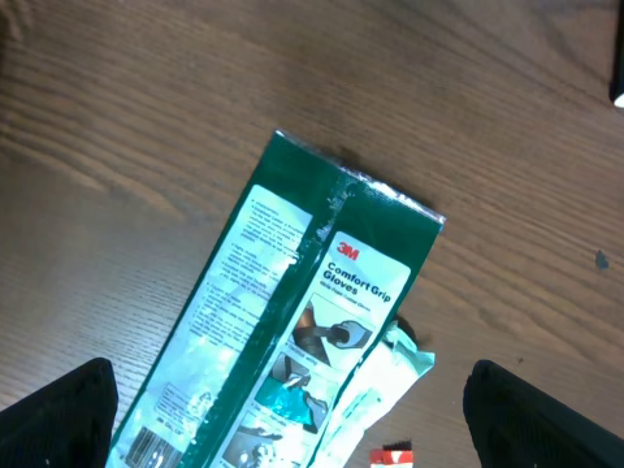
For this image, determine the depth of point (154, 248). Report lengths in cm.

Estimated at 31 cm.

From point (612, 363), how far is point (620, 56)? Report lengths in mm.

That's roughly 248 mm.

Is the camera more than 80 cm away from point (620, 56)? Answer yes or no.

no

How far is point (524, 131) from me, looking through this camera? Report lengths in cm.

It's 34 cm away.

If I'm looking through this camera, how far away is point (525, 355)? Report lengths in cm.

Roughly 35 cm from the viewpoint.

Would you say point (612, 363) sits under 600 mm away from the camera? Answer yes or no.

yes

